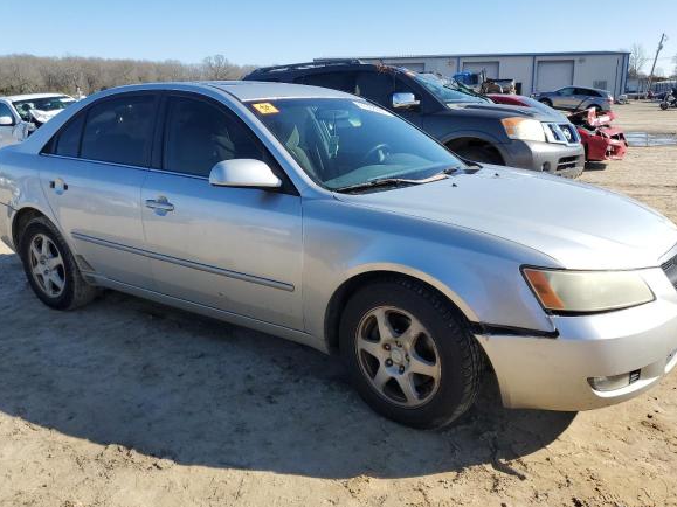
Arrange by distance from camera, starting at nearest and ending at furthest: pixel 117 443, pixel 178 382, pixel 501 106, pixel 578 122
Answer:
pixel 117 443 → pixel 178 382 → pixel 501 106 → pixel 578 122

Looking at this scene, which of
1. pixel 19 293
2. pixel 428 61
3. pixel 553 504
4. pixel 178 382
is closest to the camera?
pixel 553 504

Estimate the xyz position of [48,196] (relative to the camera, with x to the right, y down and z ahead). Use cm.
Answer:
(-202, -40, 422)

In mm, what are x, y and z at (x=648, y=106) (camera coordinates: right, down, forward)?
(25128, -11900, 48338)

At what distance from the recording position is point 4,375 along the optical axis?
11.6ft

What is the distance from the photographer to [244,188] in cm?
324

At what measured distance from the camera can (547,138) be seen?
23.1ft

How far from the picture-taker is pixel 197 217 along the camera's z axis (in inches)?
133

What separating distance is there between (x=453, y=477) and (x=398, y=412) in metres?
0.43

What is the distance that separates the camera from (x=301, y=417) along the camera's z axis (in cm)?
301

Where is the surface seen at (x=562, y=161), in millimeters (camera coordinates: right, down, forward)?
(2665, -1090, 7093)

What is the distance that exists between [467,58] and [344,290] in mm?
59712

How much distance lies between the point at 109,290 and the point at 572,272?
12.4 ft

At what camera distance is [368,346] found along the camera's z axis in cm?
291

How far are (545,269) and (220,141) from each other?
1.98 metres

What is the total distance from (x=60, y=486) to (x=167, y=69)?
274 ft

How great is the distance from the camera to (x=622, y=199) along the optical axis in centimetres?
330

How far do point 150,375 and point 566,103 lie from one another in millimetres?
29104

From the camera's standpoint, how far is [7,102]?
11.9 meters

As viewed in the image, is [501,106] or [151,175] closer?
[151,175]

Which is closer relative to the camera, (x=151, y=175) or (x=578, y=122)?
(x=151, y=175)

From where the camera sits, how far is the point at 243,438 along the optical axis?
2.85 meters

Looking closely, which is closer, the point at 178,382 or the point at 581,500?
the point at 581,500
